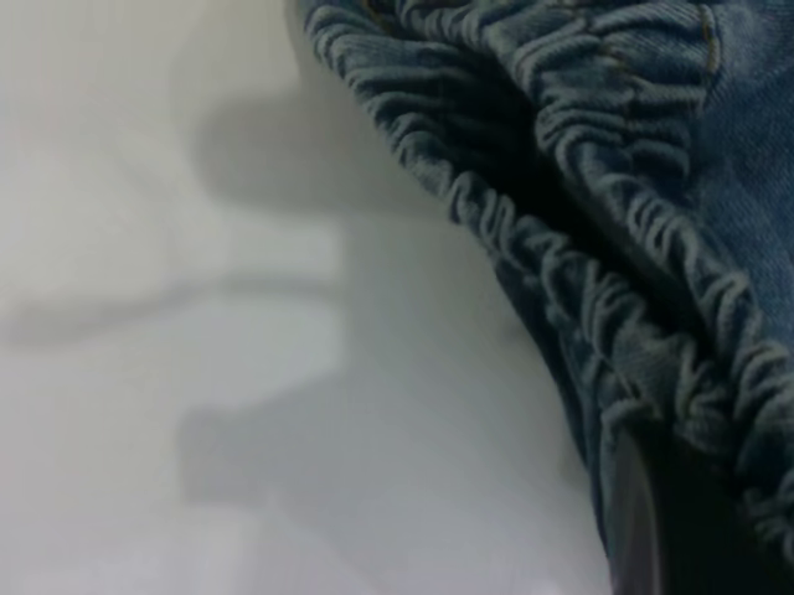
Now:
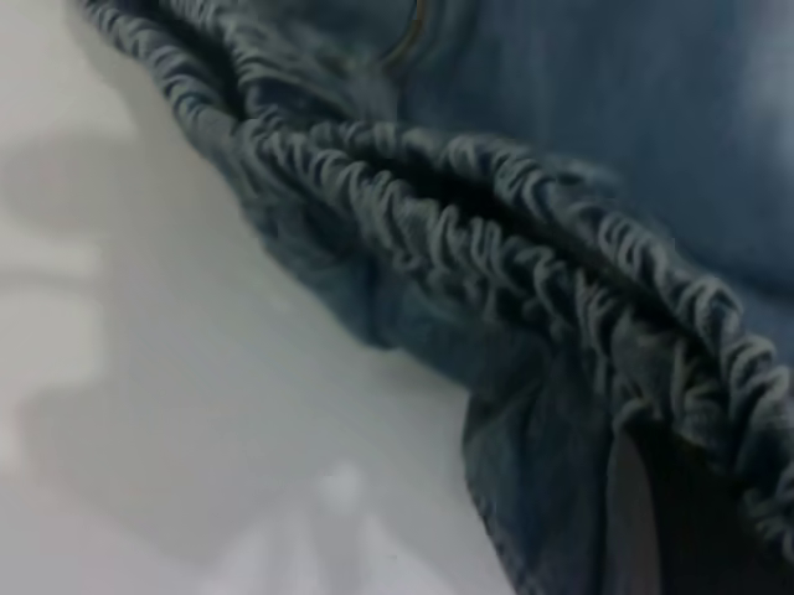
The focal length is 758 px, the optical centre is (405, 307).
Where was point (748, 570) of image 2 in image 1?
on the gripper
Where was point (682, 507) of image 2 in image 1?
on the gripper
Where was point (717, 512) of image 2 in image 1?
on the gripper
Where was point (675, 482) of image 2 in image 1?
on the gripper
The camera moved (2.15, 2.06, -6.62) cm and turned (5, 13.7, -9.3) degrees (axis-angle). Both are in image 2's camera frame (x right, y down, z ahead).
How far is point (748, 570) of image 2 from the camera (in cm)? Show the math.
In image 1: it moves with the camera, so can't triangulate
Depth by eye ≈ 8.7 cm
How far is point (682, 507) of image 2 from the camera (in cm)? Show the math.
In image 1: it moves with the camera, so can't triangulate
Depth by eye ≈ 10.0 cm
